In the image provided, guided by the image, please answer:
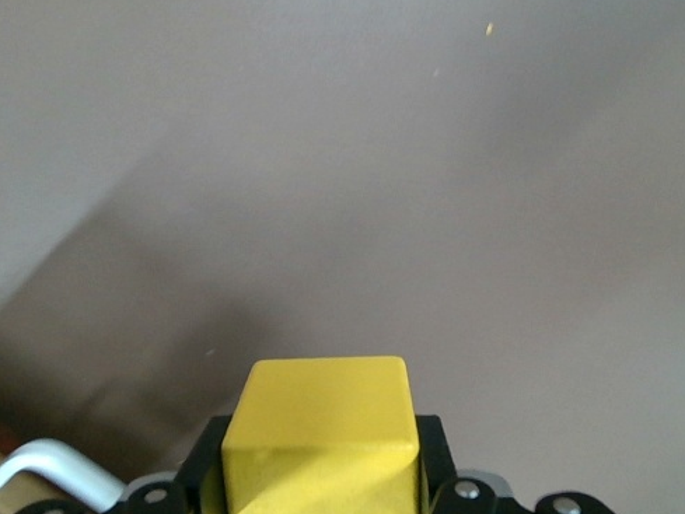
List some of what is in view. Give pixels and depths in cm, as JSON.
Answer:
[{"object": "handle", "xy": [51, 465], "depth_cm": 27.6}, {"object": "block", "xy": [318, 460], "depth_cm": 13.4}]

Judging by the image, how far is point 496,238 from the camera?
0.406m

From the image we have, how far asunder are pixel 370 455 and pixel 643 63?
368mm

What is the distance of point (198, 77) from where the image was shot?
0.358 meters

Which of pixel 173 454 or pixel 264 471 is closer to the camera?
pixel 264 471

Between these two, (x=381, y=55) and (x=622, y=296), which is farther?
(x=622, y=296)

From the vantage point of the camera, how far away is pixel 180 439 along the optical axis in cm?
43.8

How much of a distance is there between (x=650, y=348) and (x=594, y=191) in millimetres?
150

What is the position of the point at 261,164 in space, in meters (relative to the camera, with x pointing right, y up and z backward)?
(-0.056, 0.064, -0.378)

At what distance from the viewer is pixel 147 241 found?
1.274 feet

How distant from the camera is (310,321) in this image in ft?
1.365

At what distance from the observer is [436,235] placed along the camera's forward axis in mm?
402

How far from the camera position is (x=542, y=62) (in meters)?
0.369

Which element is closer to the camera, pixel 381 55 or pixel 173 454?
pixel 381 55

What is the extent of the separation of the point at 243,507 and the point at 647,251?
392 mm

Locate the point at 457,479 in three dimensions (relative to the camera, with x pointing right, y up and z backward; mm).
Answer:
(25, -48, -118)

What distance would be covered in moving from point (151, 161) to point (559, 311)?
32.7 cm

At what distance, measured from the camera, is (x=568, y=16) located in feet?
1.184
